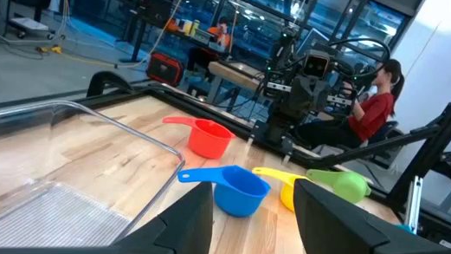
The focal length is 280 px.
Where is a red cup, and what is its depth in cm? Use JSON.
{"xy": [211, 136], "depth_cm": 54.3}
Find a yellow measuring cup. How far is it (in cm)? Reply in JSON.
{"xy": [286, 178], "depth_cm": 51.0}
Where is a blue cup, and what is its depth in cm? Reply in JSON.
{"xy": [238, 197], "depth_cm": 40.7}
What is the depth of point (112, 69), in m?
3.74
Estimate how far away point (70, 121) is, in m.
0.48
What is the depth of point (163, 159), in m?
0.49
